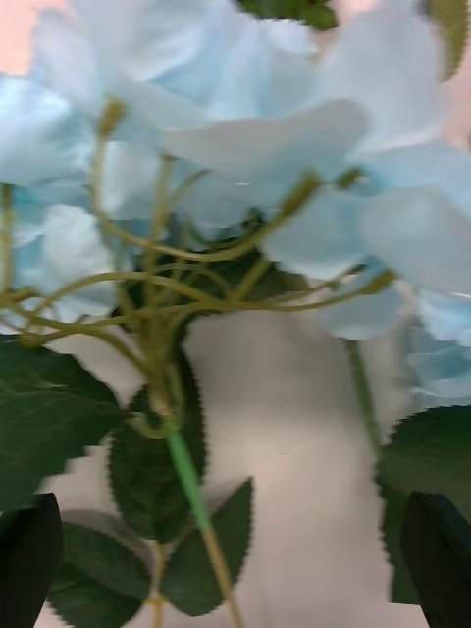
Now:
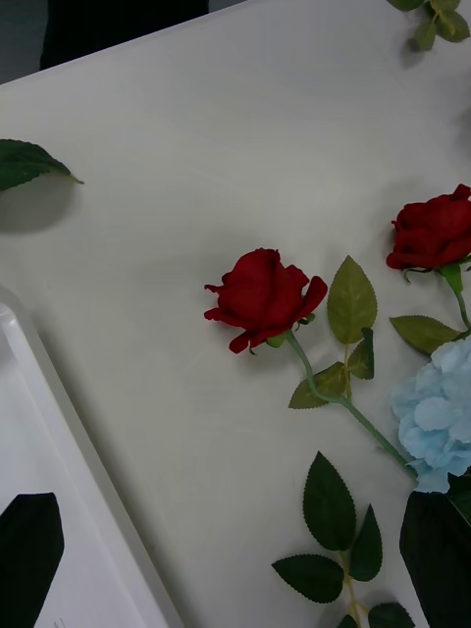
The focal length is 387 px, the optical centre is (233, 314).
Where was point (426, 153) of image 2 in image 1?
out of view
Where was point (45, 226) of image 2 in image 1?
out of view
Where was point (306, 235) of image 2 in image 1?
out of view
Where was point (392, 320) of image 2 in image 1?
out of view
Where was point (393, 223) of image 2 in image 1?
out of view
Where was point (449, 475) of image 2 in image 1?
out of view
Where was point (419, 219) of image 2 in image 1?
out of view
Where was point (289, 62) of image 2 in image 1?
out of view
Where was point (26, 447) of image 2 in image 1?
out of view
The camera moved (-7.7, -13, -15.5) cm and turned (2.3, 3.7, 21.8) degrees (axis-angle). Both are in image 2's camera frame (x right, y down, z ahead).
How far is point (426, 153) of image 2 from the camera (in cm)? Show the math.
Same point in image 1: out of view, so can't triangulate
Depth by eye ≈ 41.0 cm
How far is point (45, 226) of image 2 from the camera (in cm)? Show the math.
Same point in image 1: out of view, so can't triangulate
Depth by eye ≈ 33.1 cm
